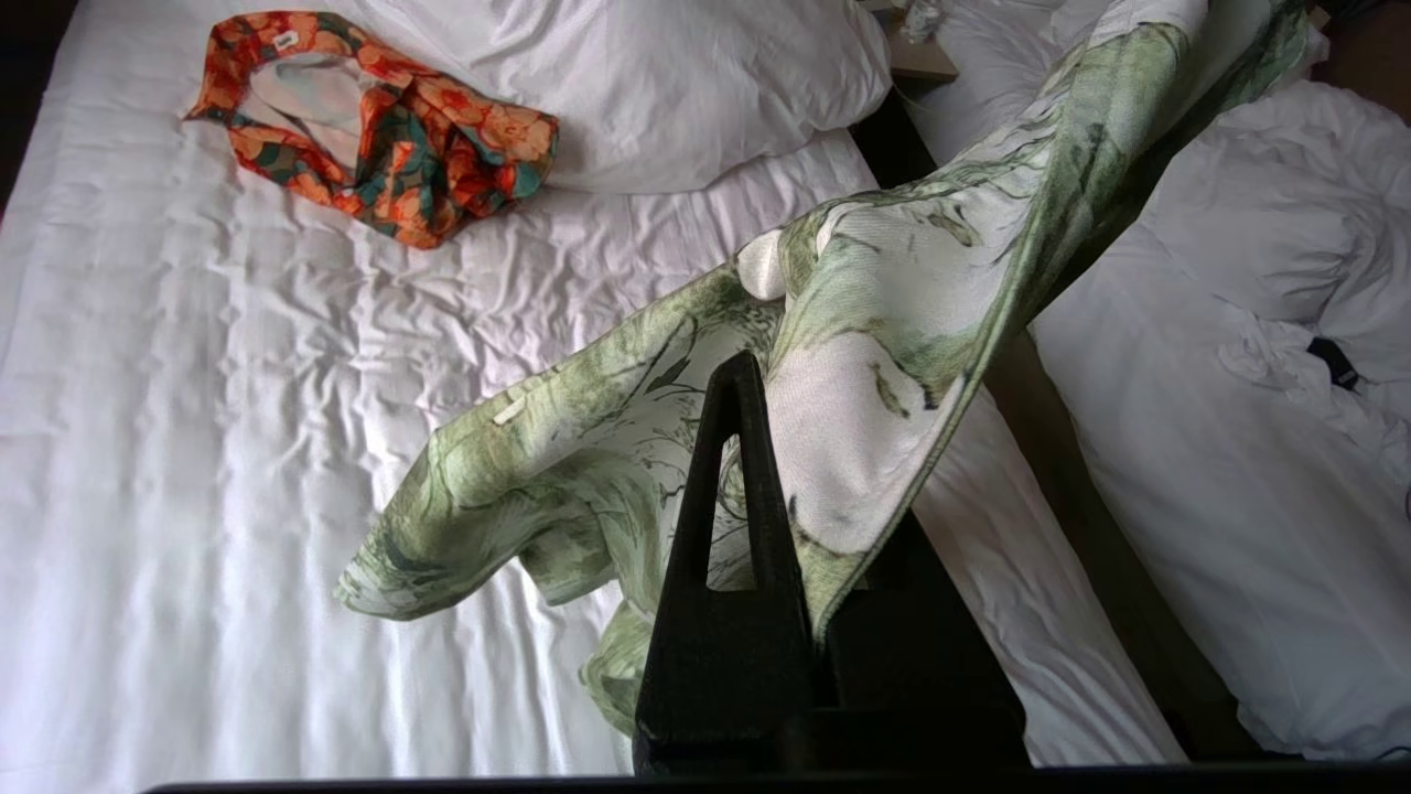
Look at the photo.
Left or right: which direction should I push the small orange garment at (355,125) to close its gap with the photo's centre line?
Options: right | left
right

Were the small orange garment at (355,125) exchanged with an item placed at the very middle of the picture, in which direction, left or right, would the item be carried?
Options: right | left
left

